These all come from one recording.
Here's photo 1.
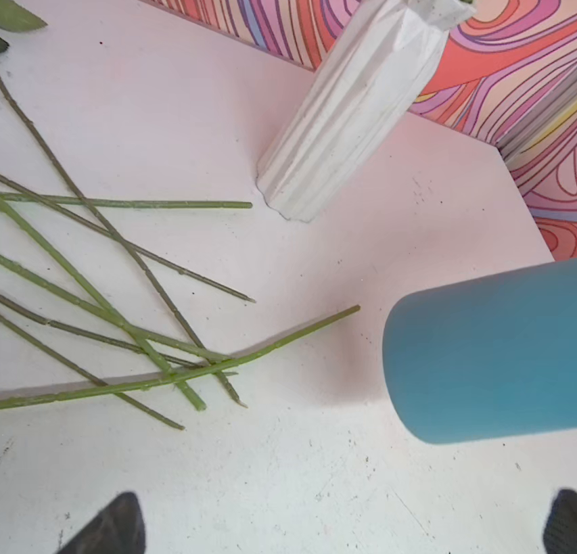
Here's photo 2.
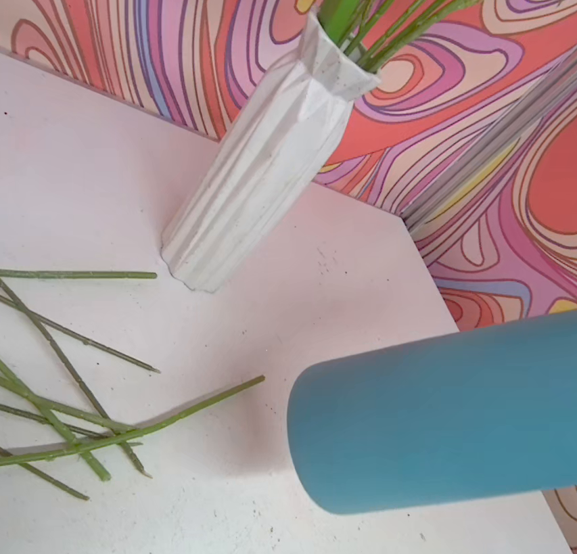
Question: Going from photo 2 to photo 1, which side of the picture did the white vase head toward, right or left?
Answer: right

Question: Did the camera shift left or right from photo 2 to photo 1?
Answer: left

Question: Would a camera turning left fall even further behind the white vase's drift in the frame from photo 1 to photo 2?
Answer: no

